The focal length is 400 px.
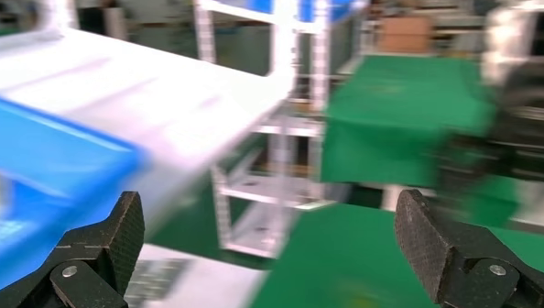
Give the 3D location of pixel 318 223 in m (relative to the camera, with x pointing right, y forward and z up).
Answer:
(0.087, 0.772, -0.134)

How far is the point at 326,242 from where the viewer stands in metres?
0.72

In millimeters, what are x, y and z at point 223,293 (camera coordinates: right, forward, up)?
(-96, 759, -273)

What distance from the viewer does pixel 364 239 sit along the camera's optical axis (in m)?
0.73

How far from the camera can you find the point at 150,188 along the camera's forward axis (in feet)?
1.13

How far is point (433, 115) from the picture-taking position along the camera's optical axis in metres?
1.33

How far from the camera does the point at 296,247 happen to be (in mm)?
706

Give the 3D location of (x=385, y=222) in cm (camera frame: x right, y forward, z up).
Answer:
(21.4, 77.5, -13.2)

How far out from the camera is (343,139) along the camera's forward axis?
1352 millimetres

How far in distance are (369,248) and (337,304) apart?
0.491 feet

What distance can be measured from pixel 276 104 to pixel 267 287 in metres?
0.28

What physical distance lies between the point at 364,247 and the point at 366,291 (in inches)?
4.10

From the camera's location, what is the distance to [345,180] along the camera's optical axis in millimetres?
1403

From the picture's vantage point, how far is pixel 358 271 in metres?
0.65

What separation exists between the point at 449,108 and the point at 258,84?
0.98 meters

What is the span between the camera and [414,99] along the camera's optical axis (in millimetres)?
1487
